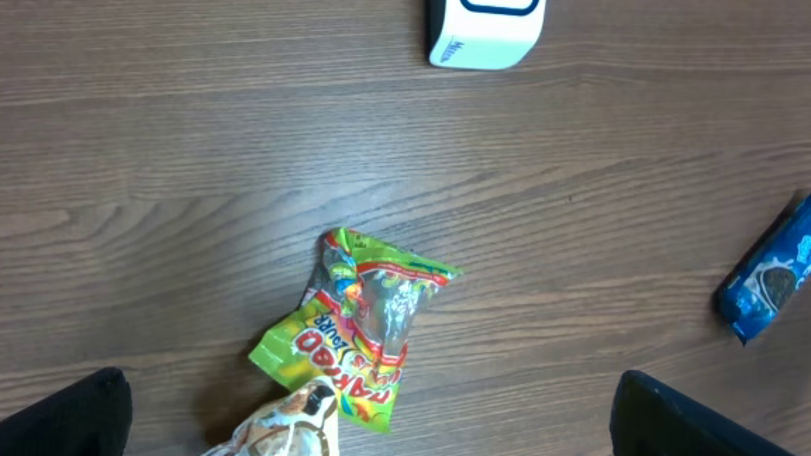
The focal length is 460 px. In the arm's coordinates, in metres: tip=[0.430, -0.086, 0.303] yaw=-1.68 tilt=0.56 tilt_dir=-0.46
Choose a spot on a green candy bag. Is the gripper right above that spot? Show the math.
Green candy bag: at (371, 317)
Spot straight below the gripper: (288, 294)
Gap right in the picture ~ 0.063 m
Gap up in the picture ~ -0.016 m
Picture right, in the arm's axes = (cos(yaw), sin(yaw)) = (cos(-1.68), sin(-1.68)) = (-0.109, -0.994)
Picture up, in the arm's axes = (-sin(yaw), cos(yaw)) = (0.994, -0.109)
Move = gap right * picture right + gap up * picture up = 0.063 * (-0.109, -0.994) + (-0.016) * (0.994, -0.109) = (-0.023, -0.061) m
New position = tip + move = (0.430, -0.086) + (-0.023, -0.061) = (0.407, -0.147) m
Length of the move = sqrt((-0.023)**2 + (-0.061)**2) = 0.065 m
Lined up (within 0.02 m)? 0.065 >= 0.02, so no
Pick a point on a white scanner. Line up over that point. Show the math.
White scanner: at (489, 13)
Spot straight below the gripper: (288, 294)
Gap right in the picture ~ 0.155 m
Gap up in the picture ~ 0.233 m
Picture right, in the arm's axes = (cos(yaw), sin(yaw)) = (cos(-1.68), sin(-1.68)) = (-0.109, -0.994)
Picture up, in the arm's axes = (-sin(yaw), cos(yaw)) = (0.994, -0.109)
Move = gap right * picture right + gap up * picture up = 0.155 * (-0.109, -0.994) + 0.233 * (0.994, -0.109) = (0.215, -0.179) m
New position = tip + move = (0.430, -0.086) + (0.215, -0.179) = (0.645, -0.265) m
Length of the move = sqrt(0.215**2 + (-0.179)**2) = 0.280 m
Already lined up (within 0.02 m)? 0.280 >= 0.02, so no
